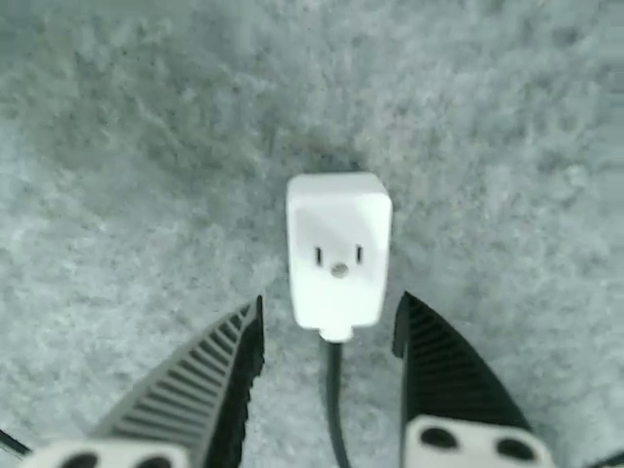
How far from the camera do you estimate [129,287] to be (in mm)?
163

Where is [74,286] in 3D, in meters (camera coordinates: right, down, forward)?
(-0.086, 0.019, 0.162)

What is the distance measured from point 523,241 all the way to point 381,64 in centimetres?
8.2

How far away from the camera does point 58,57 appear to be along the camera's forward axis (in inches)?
5.24

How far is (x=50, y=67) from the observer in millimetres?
134

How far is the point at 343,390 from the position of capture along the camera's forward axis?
18.6cm

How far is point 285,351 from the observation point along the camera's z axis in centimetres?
17.7

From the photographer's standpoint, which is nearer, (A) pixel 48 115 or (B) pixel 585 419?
(A) pixel 48 115

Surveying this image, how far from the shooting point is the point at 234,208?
0.15 meters

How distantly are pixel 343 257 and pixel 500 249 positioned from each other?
62mm

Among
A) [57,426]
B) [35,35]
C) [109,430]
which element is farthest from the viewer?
[57,426]

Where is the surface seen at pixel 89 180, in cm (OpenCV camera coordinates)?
(-7.4, -1.8, 14.7)

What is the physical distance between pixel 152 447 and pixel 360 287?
8.8 centimetres

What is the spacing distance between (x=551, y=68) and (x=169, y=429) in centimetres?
14.4

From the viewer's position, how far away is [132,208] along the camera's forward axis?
151mm

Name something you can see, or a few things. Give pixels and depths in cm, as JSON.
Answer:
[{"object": "white outlet socket", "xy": [338, 249], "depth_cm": 14.1}]

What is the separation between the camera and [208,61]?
0.13 metres

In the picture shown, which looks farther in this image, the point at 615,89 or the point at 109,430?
the point at 615,89
